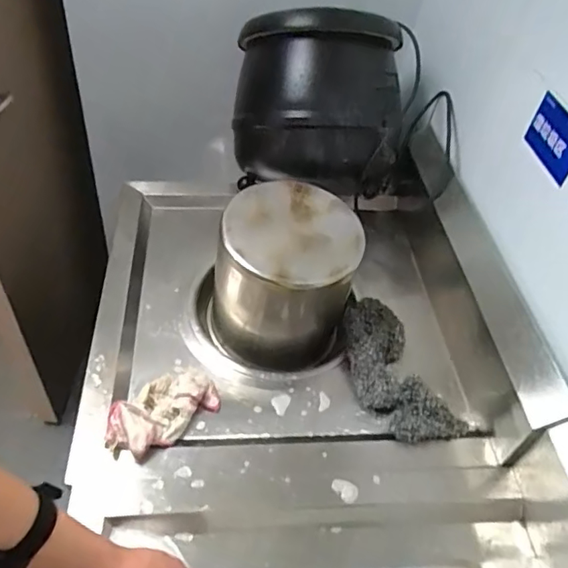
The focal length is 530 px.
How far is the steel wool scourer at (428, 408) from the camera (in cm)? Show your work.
Edge pixels: (390, 426), (469, 426)
Actual size ≈ 10.8 cm
Size in pixels = 469 - 390 = 79 px
Distance from the camera = focal length * actual size / size in pixels = 530 * 10.8 / 79 = 72.5 cm
